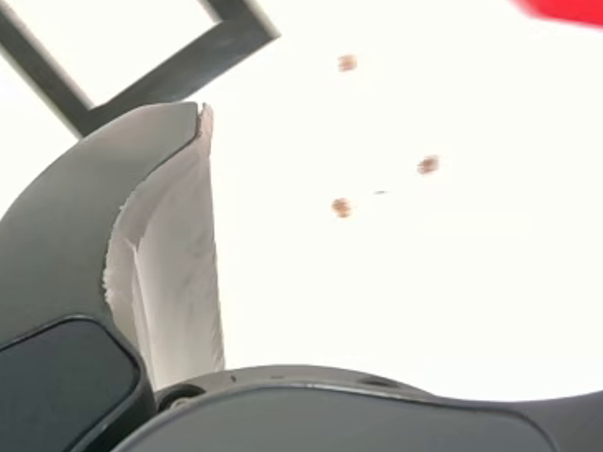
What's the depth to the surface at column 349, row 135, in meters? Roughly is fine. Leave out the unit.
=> 0.26
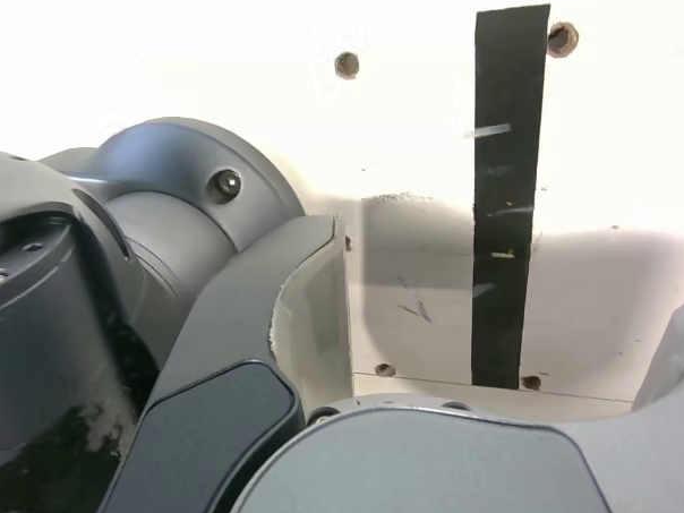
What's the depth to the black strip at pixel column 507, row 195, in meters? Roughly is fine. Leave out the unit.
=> 0.16
